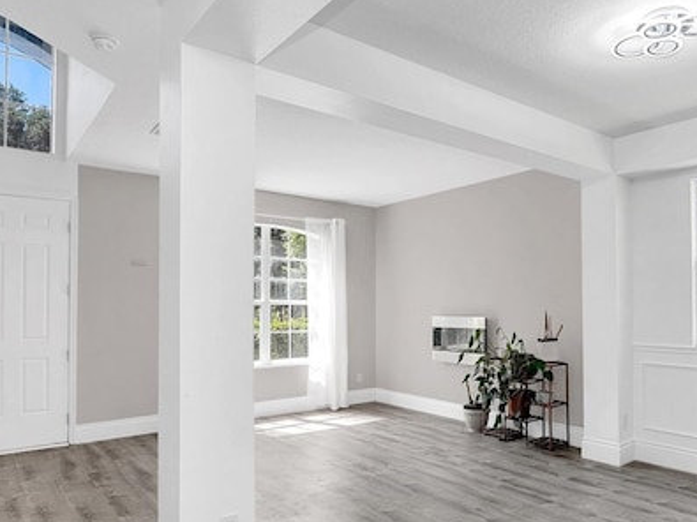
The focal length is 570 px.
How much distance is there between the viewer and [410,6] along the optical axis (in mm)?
2741

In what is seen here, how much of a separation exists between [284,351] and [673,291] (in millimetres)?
4622

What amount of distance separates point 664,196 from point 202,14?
3883mm

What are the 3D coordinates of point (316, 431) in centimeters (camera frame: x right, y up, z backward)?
(-32, -184, -606)

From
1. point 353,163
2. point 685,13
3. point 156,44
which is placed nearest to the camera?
point 685,13

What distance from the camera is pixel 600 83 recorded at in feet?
11.6

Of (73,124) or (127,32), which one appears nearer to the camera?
(127,32)

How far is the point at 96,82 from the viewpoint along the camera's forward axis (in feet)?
14.6

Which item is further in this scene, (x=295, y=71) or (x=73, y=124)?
(x=73, y=124)

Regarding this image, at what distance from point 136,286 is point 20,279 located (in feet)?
3.20

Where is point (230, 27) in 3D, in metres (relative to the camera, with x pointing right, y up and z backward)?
(-0.45, 0.91, -2.36)

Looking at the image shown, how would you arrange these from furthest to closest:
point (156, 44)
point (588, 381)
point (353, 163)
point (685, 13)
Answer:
1. point (353, 163)
2. point (588, 381)
3. point (156, 44)
4. point (685, 13)

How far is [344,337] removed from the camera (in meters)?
7.29

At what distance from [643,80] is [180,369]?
316cm

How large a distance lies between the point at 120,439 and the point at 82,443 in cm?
33

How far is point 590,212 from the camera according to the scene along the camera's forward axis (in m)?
4.77

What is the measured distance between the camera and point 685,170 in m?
4.33

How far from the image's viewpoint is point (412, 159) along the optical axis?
539 cm

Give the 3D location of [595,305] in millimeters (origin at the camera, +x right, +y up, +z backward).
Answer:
(2154, -390, -4675)

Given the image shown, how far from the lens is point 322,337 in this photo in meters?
7.33

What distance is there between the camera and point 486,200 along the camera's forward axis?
623 centimetres

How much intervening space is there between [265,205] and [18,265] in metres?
2.58

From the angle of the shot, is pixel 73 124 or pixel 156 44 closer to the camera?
pixel 156 44
